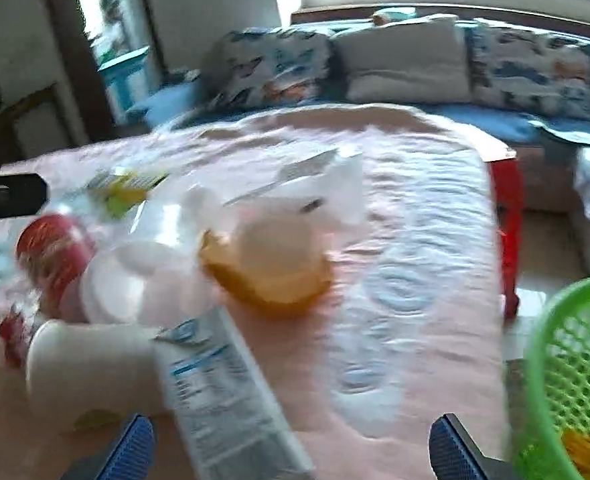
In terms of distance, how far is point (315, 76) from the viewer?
192.1 centimetres

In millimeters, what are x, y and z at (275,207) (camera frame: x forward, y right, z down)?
(253, -12, -20)

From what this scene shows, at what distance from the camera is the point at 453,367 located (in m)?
0.229

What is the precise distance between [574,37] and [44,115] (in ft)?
11.429

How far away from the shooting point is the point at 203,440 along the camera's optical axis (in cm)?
14.6

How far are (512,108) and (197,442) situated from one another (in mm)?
1910

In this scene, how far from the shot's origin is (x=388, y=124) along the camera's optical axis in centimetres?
57.4

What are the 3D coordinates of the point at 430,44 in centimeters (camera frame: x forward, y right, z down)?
(173.3, 62.7, -94.6)

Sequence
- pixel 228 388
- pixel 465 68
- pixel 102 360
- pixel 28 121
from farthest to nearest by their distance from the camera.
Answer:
1. pixel 28 121
2. pixel 465 68
3. pixel 102 360
4. pixel 228 388

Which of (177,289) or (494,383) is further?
(177,289)

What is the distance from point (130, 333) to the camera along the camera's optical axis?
222mm

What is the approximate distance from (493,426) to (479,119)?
1.590 metres

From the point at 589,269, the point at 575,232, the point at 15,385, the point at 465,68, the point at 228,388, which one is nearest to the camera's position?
the point at 228,388

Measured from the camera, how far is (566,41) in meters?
1.526

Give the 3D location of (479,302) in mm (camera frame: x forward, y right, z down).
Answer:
(272, 132, 40)

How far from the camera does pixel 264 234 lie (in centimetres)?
27.0

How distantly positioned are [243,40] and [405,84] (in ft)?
2.758

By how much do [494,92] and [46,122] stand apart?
9.835 ft

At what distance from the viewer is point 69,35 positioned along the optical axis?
240.3 cm

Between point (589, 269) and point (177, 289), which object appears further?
point (589, 269)

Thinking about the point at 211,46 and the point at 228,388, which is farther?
the point at 211,46

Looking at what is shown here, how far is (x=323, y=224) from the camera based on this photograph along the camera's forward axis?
9.89 inches

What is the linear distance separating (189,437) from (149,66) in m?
4.195
